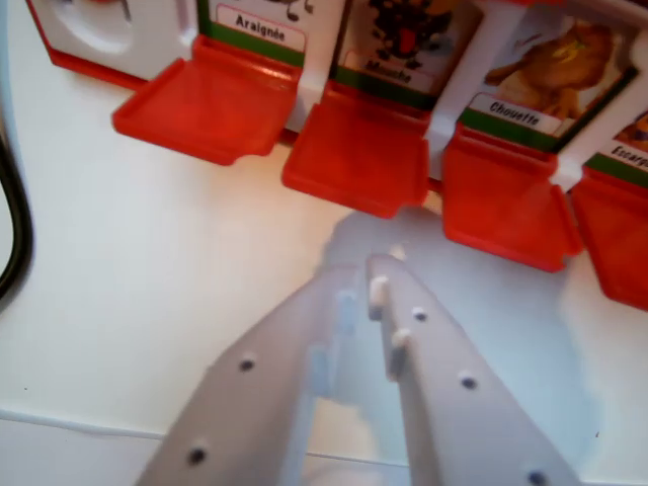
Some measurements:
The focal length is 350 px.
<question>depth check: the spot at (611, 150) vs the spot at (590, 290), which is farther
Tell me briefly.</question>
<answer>The spot at (590, 290) is farther.</answer>
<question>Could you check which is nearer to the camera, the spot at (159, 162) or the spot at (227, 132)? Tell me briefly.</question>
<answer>The spot at (227, 132) is closer.</answer>
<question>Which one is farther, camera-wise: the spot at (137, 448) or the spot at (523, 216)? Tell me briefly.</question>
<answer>the spot at (137, 448)</answer>
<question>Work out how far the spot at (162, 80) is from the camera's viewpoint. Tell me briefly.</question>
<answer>The camera is 7.2cm from the spot at (162, 80).</answer>
